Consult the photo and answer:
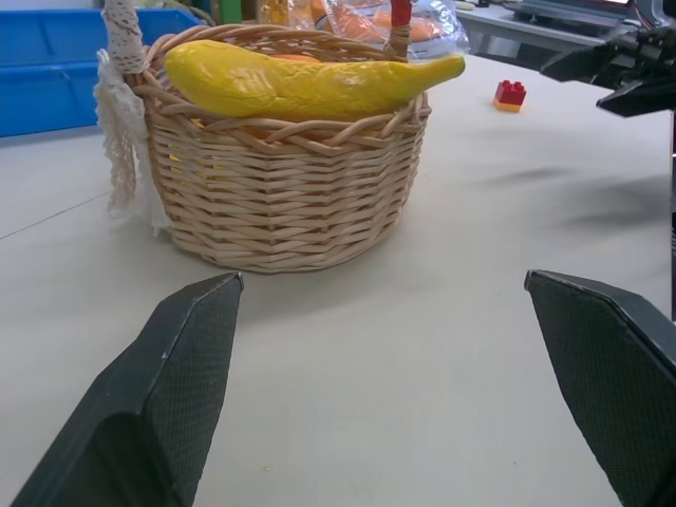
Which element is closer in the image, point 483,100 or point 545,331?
point 545,331

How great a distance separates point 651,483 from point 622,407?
0.036ft

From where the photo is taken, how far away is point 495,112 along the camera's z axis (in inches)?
22.11

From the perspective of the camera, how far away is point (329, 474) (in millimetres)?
173

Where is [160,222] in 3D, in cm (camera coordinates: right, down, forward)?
(-10.8, -2.0, 25.3)

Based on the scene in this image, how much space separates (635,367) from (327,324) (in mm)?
180

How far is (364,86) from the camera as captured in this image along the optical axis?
0.727 ft

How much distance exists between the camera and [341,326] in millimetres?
236

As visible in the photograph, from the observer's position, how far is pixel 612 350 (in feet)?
0.232

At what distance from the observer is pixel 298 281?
26.0 cm

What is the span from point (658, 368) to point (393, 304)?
0.194 meters

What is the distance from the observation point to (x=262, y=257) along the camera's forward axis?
0.250m

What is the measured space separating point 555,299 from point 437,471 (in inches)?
4.76

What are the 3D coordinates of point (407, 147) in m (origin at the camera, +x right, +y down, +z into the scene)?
(0.042, -0.065, 0.250)

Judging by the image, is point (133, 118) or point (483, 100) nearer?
point (133, 118)

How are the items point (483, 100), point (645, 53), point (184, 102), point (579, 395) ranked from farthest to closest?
point (483, 100)
point (645, 53)
point (184, 102)
point (579, 395)

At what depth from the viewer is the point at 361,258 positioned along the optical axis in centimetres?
28.3

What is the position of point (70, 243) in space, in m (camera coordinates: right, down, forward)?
(-0.181, -0.008, 0.280)

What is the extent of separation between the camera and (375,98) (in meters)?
0.226

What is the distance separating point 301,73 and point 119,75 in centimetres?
9.4

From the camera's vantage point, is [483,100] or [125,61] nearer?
[125,61]

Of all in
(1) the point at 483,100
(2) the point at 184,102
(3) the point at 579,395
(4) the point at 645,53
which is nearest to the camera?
(3) the point at 579,395

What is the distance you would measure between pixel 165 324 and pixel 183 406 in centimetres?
1.4
